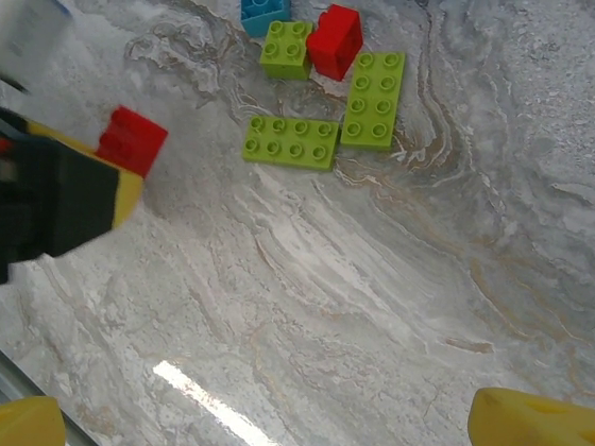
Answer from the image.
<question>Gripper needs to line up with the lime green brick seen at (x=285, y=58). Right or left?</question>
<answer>right</answer>
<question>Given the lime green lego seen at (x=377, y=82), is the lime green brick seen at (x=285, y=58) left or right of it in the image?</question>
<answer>left</answer>
